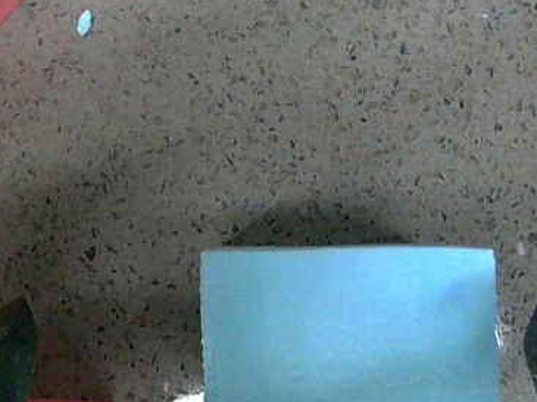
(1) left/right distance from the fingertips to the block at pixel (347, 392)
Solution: 1.5 cm to the right.
